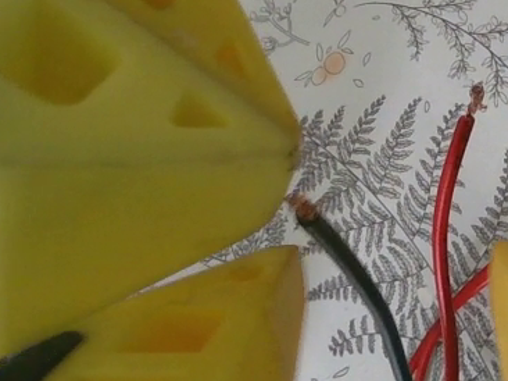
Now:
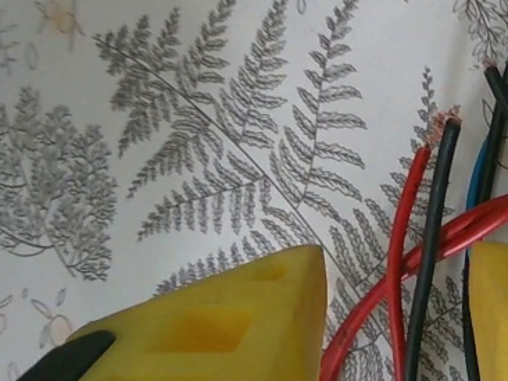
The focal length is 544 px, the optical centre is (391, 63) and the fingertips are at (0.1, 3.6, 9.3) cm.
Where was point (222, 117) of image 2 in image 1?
[367, 177]
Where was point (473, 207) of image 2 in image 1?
out of view
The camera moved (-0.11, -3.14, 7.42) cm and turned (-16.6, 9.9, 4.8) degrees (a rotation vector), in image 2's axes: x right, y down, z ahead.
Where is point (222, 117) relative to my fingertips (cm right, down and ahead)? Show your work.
In image 1: (367, 177)
Lens distortion: small
Without the rotation = (367, 177) rotated by (16.6, -9.9, -4.8) degrees = (275, 24)
Shift in y = 24 - 117 = -93 px
Pixels from centre = 24 - 63 = -39 px
Depth = (focal length * move down - pixels from centre * move ahead) / shift = (544 * (-3.14) - (-39) * 7.42) / (-93) = (-1708.16 - (-289.38)) / (-93) = -1418.78 / (-93) = 15.3 cm
Right of the camera = (x - centre x) * depth / focal length = (222 - 391) * 15.3 / 544 = -4.8 cm
Down from the camera = (y - centre y) * depth / focal length = (117 - 63) * 15.3 / 544 = 1.5 cm
From the fingertips = (right, down, depth) - fingertips = (-4.8, 1.5, 15.3) - (0.1, 3.6, 9.3) = (-4.9, -2.1, 6.0) cm
Would closing now pinch that exact spot? no
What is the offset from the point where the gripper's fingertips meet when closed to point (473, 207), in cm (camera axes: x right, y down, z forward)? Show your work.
In image 1: out of view, so can't triangulate
Estimated depth ~ 11.5 cm
Right of the camera = (x - centre x) * depth / focal length = (473 - 391) * 11.5 / 544 = 1.7 cm
Down from the camera = (y - centre y) * depth / focal length = (207 - 63) * 11.5 / 544 = 3.0 cm
From the fingertips = (right, down, depth) - fingertips = (1.7, 3.0, 11.5) - (0.1, 3.6, 9.3) = (1.6, -0.6, 2.2) cm
Would closing now pinch that exact spot? no
